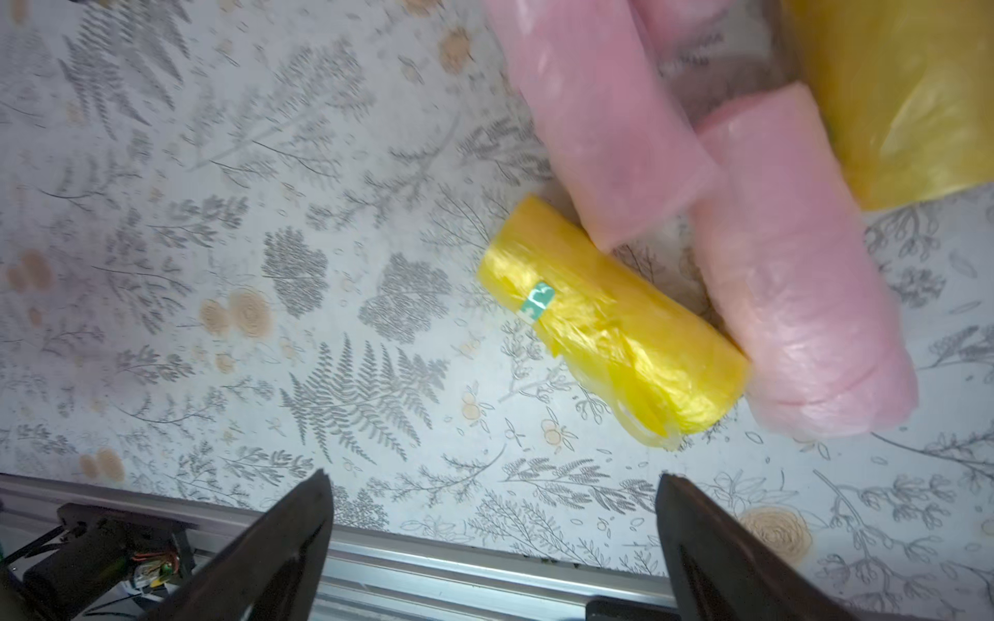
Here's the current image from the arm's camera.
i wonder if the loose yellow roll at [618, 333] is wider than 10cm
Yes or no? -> no
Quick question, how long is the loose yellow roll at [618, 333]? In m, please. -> 0.132
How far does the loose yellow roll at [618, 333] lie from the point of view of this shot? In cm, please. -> 16.4
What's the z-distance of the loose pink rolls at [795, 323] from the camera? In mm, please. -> 145
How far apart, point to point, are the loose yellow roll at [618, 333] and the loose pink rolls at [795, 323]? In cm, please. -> 7.0
